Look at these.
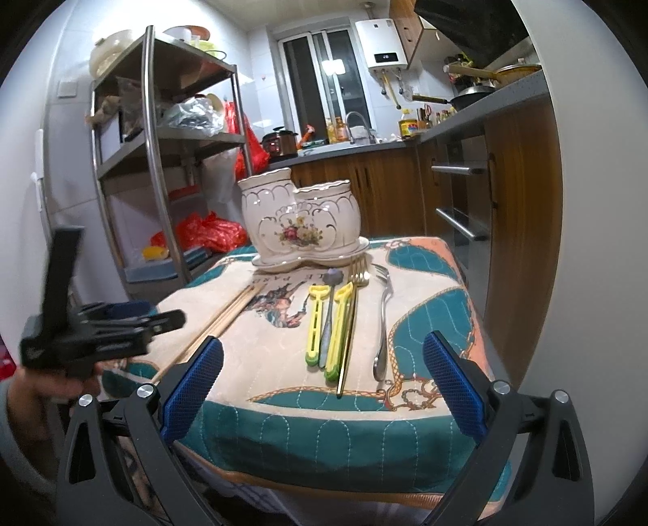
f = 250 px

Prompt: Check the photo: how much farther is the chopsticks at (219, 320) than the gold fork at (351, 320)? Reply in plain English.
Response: The chopsticks at (219, 320) sits 5 cm further back.

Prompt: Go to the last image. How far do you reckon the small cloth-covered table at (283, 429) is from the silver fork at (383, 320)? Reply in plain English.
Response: Just about 13 cm.

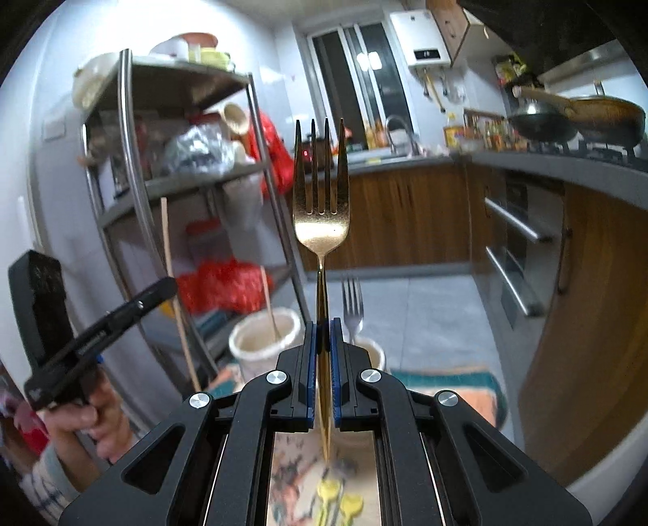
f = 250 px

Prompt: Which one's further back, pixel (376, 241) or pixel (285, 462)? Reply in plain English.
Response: My answer is pixel (376, 241).

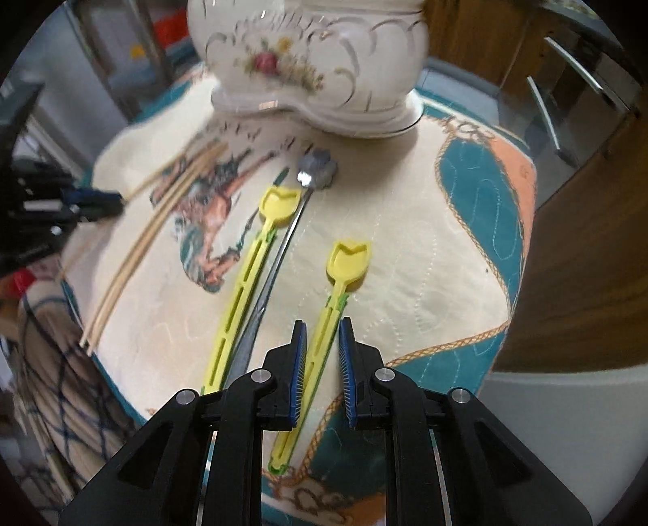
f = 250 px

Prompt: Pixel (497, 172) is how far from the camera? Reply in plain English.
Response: Looks like 16 cm.

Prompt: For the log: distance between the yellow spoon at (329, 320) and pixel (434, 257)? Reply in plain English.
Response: approx 7 cm

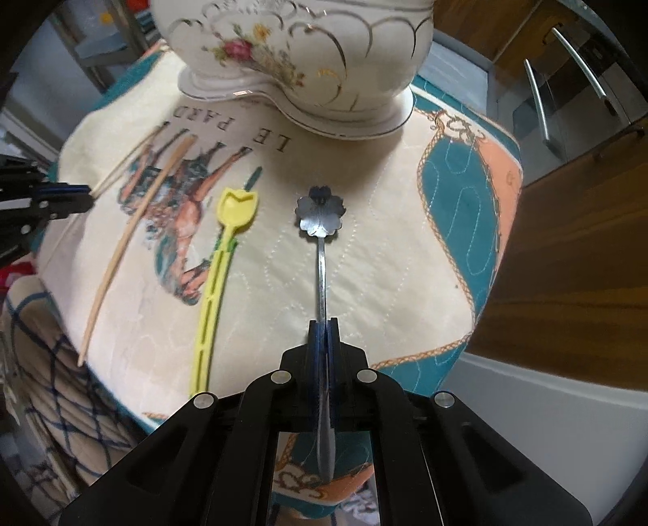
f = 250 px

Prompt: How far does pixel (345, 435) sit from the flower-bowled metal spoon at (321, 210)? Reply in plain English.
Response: My estimate is 14 cm.

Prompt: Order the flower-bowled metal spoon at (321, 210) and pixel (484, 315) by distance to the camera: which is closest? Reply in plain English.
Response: The flower-bowled metal spoon at (321, 210) is the nearer one.

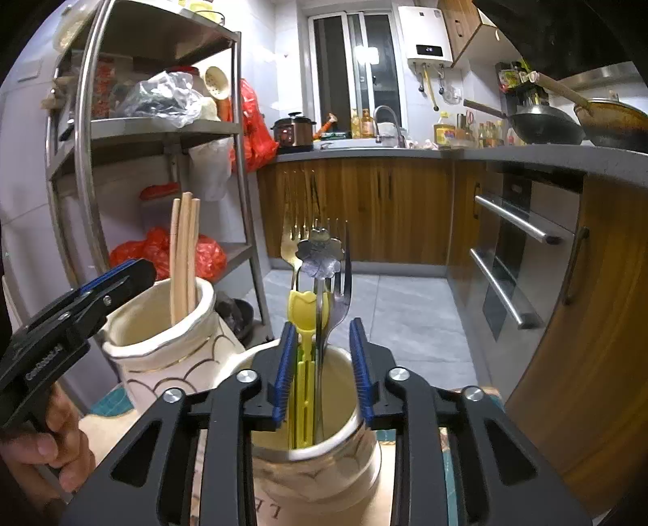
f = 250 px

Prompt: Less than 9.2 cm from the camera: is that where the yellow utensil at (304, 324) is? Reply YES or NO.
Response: NO.

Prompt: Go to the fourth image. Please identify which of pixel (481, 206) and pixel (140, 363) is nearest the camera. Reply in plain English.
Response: That's pixel (140, 363).

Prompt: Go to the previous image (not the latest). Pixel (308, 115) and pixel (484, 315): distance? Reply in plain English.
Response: Just about 53 cm.

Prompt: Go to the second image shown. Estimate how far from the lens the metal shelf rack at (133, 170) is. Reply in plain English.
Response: Around 39 cm.

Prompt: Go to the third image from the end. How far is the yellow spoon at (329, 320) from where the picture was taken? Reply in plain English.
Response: Estimated at 13 cm.

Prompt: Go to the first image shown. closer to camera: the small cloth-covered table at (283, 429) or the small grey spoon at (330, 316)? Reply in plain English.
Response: That's the small cloth-covered table.

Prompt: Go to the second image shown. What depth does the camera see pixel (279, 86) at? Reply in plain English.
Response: Approximately 166 cm.

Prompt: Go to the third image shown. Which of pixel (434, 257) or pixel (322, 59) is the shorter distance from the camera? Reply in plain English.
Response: Pixel (322, 59) is in front.

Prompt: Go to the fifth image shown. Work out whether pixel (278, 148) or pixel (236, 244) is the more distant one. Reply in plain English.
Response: I think pixel (278, 148).

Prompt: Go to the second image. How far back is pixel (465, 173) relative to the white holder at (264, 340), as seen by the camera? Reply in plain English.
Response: About 95 cm.

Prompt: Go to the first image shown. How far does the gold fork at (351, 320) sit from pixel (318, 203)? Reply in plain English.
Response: The distance is about 17 cm.

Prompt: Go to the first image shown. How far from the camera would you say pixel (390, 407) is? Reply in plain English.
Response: Depth: 13 cm.

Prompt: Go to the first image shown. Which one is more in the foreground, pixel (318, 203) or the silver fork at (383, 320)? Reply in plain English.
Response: The silver fork at (383, 320) is closest.

